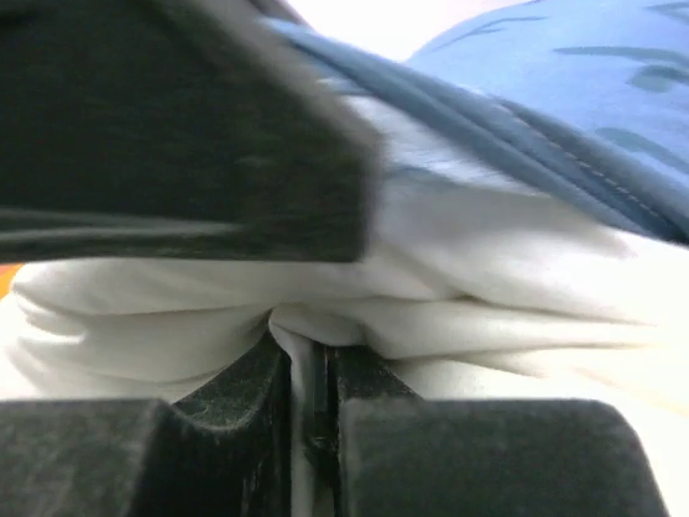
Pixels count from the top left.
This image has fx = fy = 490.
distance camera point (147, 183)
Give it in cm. 6.1 centimeters
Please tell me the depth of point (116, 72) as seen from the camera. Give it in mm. 56 millimeters
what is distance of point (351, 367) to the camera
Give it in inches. 3.7 inches
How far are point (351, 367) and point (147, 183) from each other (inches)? 2.1 inches
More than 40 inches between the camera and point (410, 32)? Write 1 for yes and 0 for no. 0
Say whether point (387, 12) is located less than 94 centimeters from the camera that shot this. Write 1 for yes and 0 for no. 1
